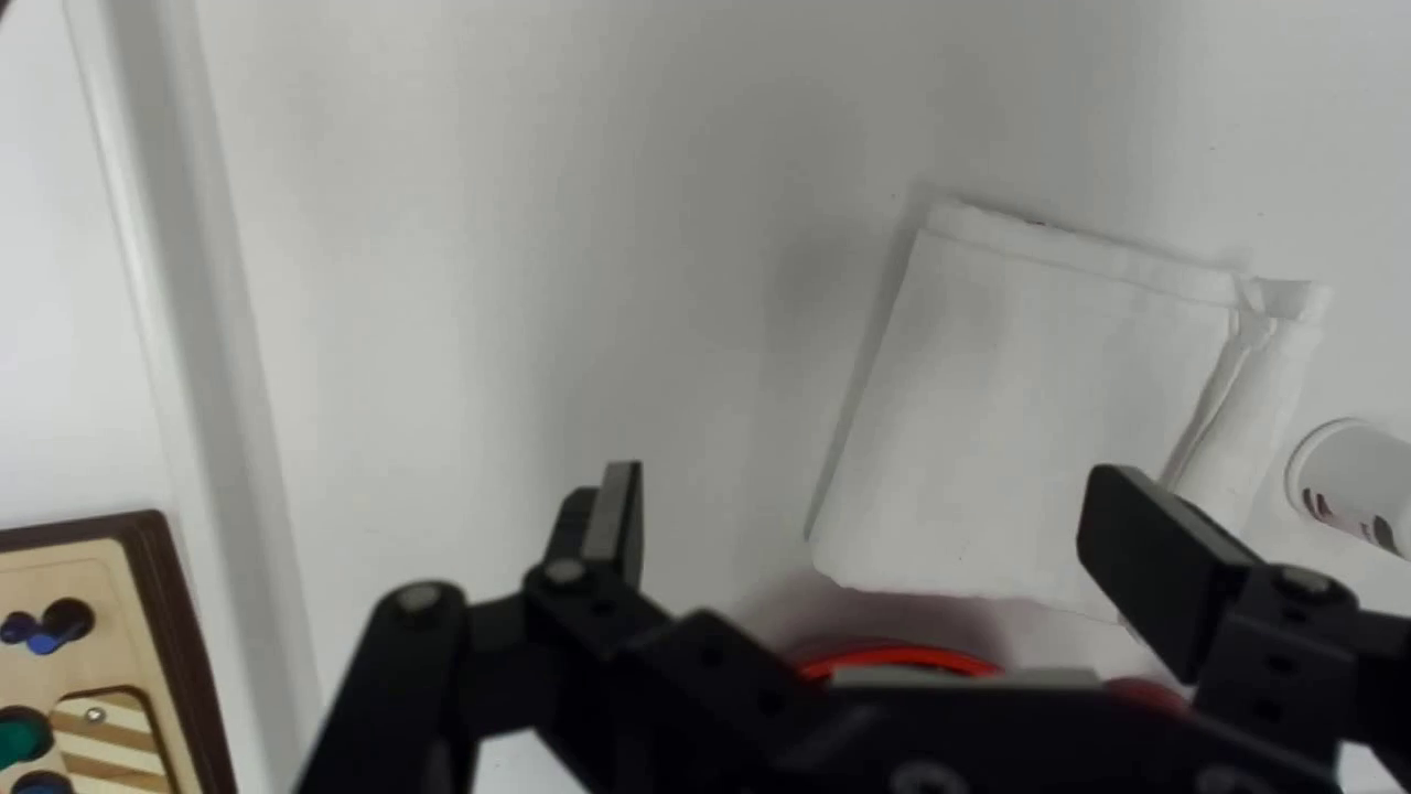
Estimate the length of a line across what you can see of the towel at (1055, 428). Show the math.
Actual size ≈ 17.7 cm
Edges: (864, 386), (1262, 475)
Apparent size = sqrt((1262 - 864)^2 + (475 - 386)^2) = 408 px
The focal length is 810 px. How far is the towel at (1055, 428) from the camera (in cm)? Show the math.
Distance = focal length * actual size / apparent size = 810 * 17.7 / 408 = 35.1 cm
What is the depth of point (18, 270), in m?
0.284
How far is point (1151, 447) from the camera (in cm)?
33.6
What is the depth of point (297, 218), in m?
0.289
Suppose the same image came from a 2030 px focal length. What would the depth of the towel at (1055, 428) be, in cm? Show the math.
Distance = focal length * actual size / apparent size = 2030 * 17.7 / 408 = 88.1 cm
